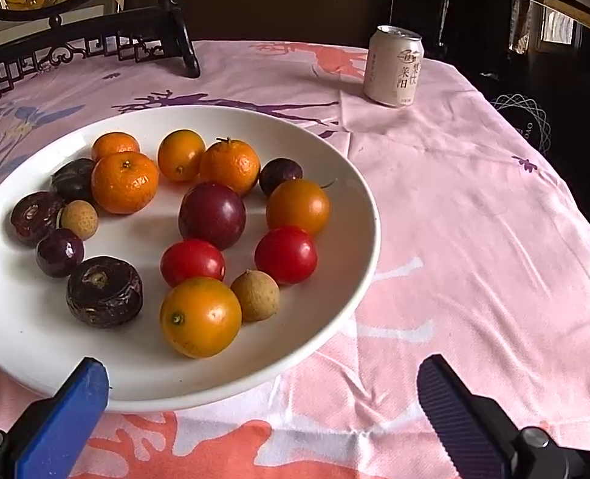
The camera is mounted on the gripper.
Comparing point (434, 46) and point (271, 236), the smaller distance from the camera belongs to point (271, 236).
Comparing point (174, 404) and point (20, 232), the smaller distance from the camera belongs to point (174, 404).
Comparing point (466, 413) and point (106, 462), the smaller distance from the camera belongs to point (466, 413).
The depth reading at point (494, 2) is 820 mm.
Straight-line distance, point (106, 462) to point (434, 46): 1166 mm.
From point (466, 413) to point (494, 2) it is 1185 mm.
